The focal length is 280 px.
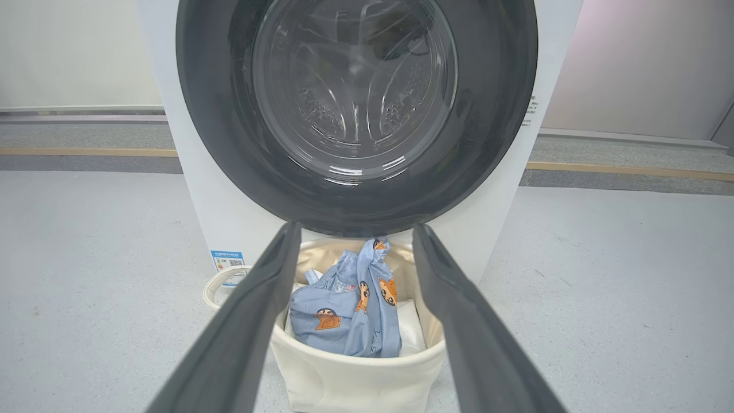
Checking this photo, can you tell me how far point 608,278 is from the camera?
29.54 inches

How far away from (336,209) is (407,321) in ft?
0.83

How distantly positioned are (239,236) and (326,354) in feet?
1.06

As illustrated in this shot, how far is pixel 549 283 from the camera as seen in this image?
2.403ft

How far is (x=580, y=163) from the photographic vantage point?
112.2 centimetres

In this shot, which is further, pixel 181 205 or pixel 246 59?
pixel 181 205

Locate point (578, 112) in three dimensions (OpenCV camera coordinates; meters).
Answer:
(1.006, -0.415, 1.300)

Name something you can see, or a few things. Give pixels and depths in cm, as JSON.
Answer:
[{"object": "cream basket", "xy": [344, 378], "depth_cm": 37.9}]

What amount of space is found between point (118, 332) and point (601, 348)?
3.429 feet

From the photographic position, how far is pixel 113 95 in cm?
129.9

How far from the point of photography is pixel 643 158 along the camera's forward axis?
117.0 cm

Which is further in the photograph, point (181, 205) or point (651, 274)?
point (181, 205)

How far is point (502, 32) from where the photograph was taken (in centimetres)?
34.1

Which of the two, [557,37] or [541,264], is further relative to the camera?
[541,264]

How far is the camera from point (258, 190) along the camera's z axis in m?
0.47

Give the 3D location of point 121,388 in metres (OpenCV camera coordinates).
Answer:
(-0.447, 0.345, 0.488)

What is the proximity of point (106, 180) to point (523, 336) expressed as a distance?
62.18 inches

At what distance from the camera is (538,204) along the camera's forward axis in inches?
41.44
